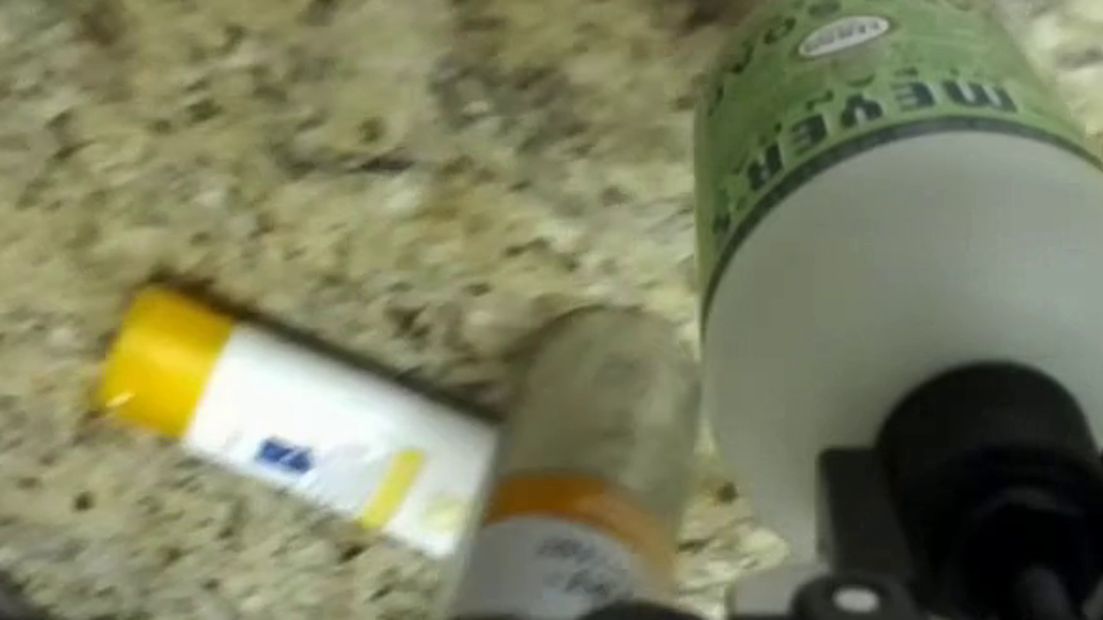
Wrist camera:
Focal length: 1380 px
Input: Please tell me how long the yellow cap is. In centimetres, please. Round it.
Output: roughly 4 cm
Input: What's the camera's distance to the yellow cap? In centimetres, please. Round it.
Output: roughly 37 cm
